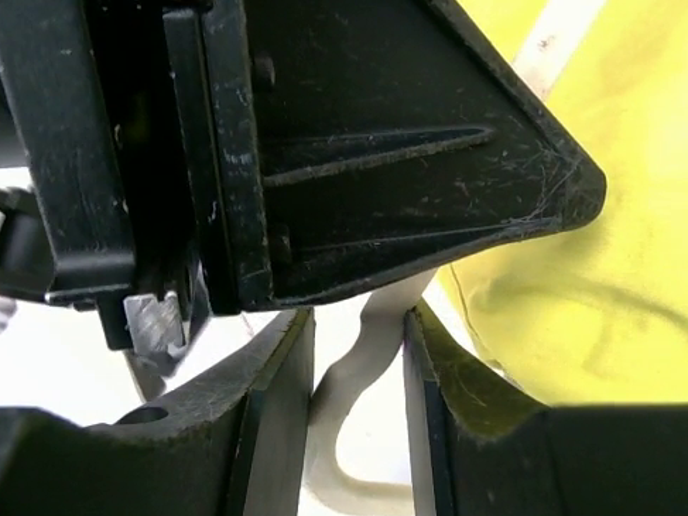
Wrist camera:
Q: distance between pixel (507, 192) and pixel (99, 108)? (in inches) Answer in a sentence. I'd say 2.9 inches.
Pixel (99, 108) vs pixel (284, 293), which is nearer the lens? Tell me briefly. Pixel (99, 108).
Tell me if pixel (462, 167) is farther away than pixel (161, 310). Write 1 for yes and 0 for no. 1
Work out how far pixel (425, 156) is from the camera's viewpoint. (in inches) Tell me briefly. 3.9 inches or so.
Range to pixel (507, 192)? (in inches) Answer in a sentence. Its depth is about 4.3 inches.
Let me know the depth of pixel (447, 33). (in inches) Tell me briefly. Roughly 3.6 inches.
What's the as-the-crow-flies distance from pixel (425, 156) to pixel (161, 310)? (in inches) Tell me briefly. About 2.1 inches.
